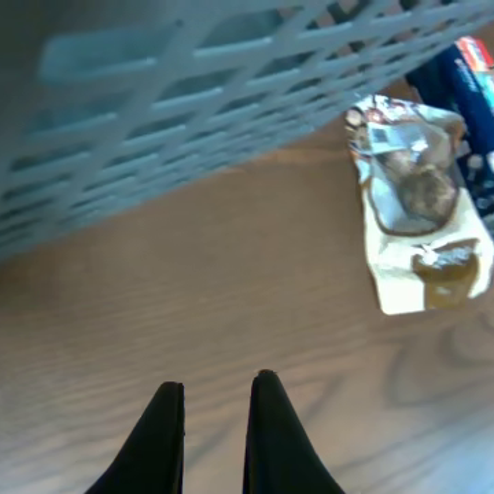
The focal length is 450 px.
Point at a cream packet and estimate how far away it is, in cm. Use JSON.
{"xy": [430, 247], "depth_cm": 41.0}
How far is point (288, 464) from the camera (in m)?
0.062
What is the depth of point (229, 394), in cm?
30.2
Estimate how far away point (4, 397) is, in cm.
24.0
